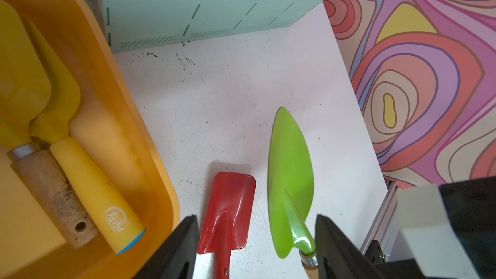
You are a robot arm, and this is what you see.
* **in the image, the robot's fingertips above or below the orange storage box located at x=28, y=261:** above
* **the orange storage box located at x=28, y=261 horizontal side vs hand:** left
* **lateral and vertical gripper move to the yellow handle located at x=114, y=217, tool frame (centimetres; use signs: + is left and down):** 11.5, 5.0
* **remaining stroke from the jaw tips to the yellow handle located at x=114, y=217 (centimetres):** 4.3
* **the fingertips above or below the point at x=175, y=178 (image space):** below
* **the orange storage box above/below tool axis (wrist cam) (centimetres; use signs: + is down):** 7.4
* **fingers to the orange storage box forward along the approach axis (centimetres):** 2.5
